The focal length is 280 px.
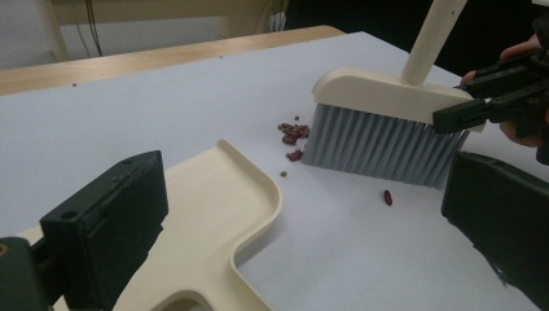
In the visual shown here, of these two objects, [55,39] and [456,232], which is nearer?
[456,232]

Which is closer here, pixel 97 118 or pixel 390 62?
pixel 97 118

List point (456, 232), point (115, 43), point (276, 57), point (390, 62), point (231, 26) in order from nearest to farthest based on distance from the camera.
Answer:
point (456, 232) < point (276, 57) < point (390, 62) < point (115, 43) < point (231, 26)

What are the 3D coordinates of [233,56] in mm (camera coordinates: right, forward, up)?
(-65, 446, 157)

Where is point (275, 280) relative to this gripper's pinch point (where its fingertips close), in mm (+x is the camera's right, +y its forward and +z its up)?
(-9, 80, -83)

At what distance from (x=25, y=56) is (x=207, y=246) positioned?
1988 millimetres

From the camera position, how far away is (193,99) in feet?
1.111

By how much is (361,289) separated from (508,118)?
0.607 feet

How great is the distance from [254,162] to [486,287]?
0.206 meters

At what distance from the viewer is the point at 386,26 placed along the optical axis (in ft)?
3.426

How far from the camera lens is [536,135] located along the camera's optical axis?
26.7 cm

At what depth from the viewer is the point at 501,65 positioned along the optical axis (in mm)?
259

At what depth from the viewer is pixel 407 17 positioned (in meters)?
0.967

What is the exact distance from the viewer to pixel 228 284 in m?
0.181

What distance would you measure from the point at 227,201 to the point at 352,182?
125mm

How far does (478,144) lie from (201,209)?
362 millimetres

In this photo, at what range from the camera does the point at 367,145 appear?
272 millimetres

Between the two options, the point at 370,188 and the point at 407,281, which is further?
the point at 370,188

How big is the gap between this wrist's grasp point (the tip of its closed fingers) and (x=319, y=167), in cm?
17.6

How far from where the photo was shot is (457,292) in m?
0.207

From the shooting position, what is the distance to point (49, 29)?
48.09 inches

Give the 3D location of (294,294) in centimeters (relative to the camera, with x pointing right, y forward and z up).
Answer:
(1.3, 18.6, -9.3)

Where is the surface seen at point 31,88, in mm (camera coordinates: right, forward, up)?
(-282, 324, 78)

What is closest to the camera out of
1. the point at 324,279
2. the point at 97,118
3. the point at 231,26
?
the point at 324,279

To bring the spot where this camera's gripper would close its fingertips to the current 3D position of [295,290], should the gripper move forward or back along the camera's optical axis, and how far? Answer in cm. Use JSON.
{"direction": "forward", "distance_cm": 7.7}

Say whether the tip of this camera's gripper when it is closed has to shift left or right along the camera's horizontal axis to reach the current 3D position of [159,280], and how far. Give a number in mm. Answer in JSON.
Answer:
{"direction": "left", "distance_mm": 82}

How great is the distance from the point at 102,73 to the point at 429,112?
39.8 cm
